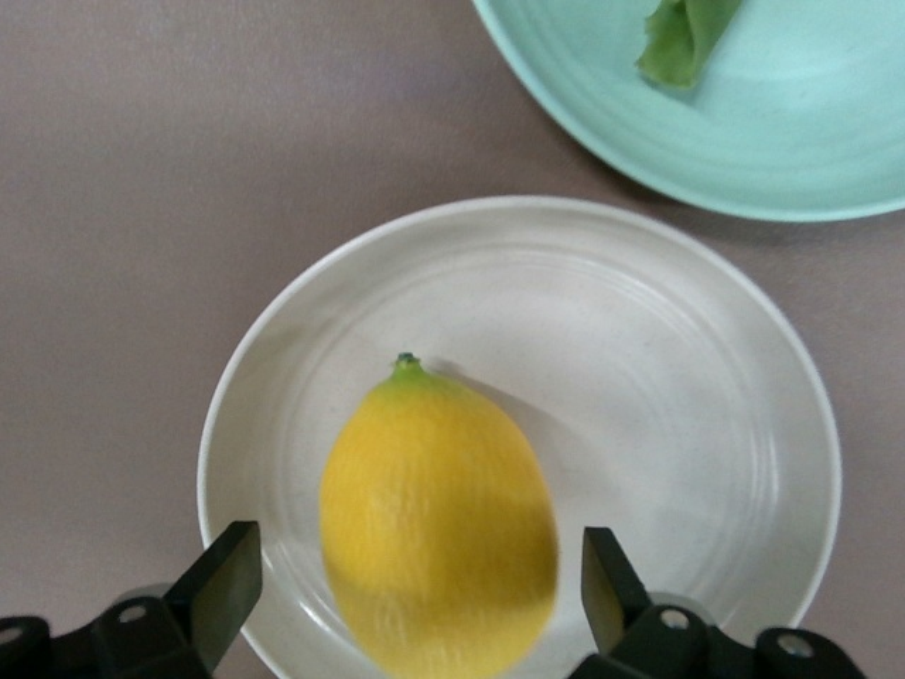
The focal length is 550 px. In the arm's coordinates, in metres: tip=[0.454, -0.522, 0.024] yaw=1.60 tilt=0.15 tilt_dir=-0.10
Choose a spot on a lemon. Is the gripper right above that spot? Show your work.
Lemon: at (440, 524)
Spot straight below the gripper: (422, 552)
Error right in the picture ≈ 0.008 m
Error up in the picture ≈ 0.024 m
Picture right, in the arm's axes = (cos(yaw), sin(yaw)) = (cos(1.60), sin(1.60)) = (-0.029, 1.000)
Picture up, in the arm's axes = (-sin(yaw), cos(yaw)) = (-1.000, -0.029)
Move = error right × picture right + error up × picture up = 0.008 × (-0.029, 1.000) + 0.024 × (-1.000, -0.029) = (-0.024, 0.007) m
Target = tip + move = (0.454, -0.522) + (-0.024, 0.007) = (0.430, -0.515) m
Distance to move = √((-0.024)² + 0.007²) = 0.025 m
Lined up (within 0.02 m)? 0.025 ≥ 0.02, so no
